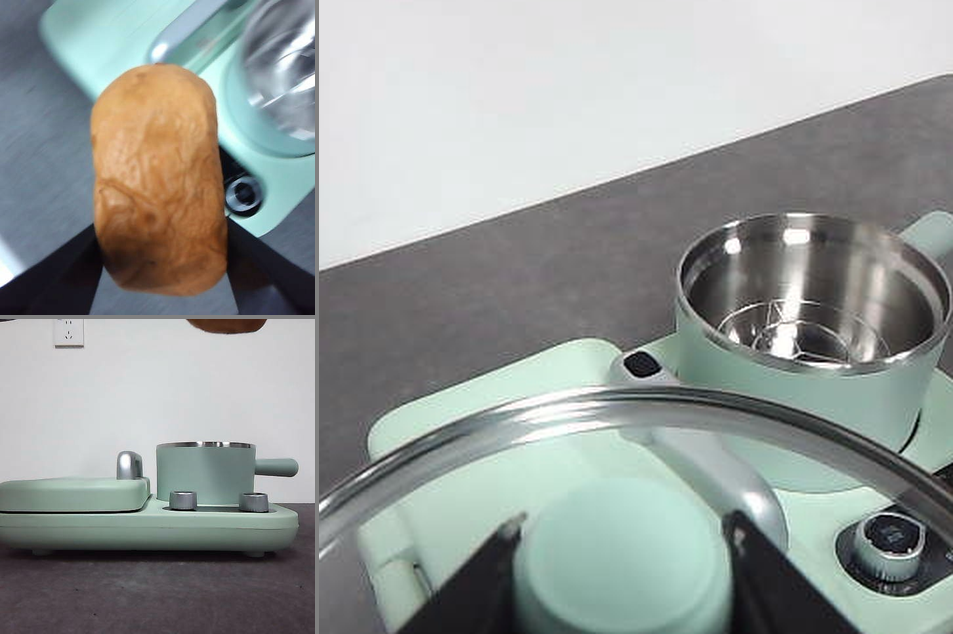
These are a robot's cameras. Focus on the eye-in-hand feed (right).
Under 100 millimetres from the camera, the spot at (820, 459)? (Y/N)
N
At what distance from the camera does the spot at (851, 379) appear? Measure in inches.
16.1 inches
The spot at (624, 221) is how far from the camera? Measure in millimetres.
807 millimetres
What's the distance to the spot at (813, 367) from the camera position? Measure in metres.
0.407 metres
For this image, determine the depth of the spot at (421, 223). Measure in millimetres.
778 millimetres
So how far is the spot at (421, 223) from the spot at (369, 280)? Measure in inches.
3.3 inches
